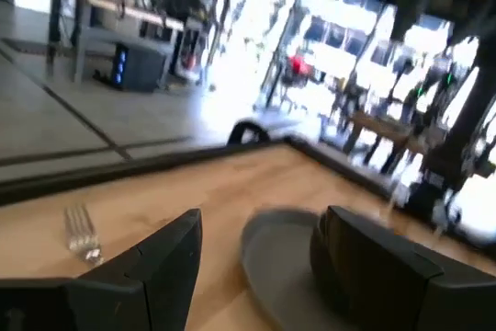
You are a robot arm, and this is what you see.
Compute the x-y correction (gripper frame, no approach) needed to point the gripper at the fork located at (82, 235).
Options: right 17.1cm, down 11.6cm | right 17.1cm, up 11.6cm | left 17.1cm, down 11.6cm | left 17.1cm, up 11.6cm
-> left 17.1cm, down 11.6cm
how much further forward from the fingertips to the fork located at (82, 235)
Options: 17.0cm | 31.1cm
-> 17.0cm
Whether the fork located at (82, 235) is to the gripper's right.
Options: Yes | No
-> No
